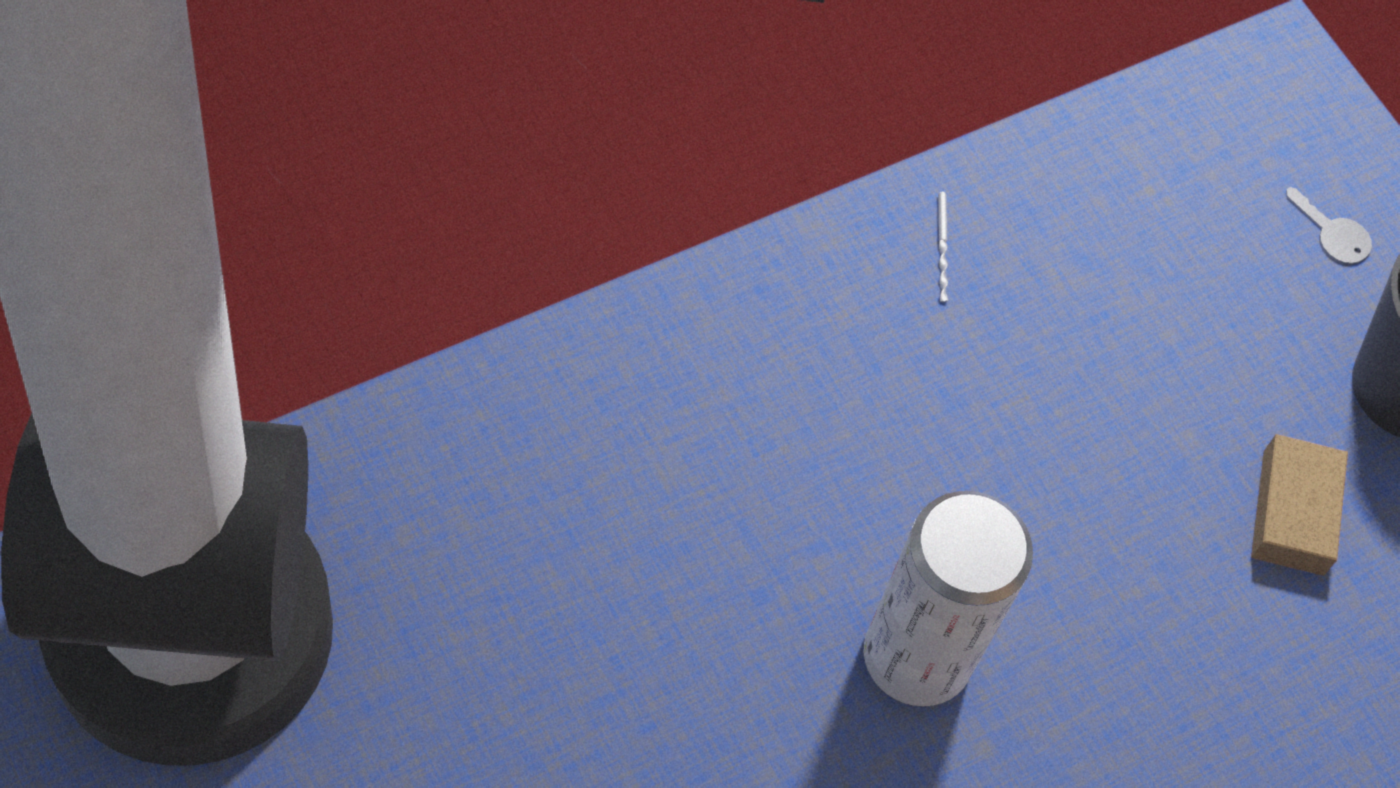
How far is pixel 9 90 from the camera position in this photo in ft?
2.11

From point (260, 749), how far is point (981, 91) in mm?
1285

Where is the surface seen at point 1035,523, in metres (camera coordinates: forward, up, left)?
(1.097, -0.064, -0.166)

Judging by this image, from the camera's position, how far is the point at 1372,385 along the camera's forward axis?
3.680ft

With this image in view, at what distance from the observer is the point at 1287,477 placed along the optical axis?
1098 millimetres

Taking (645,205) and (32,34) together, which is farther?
(645,205)

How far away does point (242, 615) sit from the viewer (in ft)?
2.91

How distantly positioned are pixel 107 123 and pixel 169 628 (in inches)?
11.60

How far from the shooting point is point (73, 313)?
734mm

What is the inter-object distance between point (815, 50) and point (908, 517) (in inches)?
43.27

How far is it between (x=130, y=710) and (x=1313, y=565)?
0.57m

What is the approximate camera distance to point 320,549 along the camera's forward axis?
105.5cm

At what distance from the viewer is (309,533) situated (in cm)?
105.8

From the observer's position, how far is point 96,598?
884mm

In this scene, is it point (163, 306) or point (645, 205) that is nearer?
point (163, 306)

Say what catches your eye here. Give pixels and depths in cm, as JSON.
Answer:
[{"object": "box", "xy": [1299, 505], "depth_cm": 109.2}]

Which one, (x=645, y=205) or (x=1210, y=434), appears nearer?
(x=1210, y=434)

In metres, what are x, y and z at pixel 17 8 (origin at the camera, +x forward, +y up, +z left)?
(0.613, 0.107, 0.189)
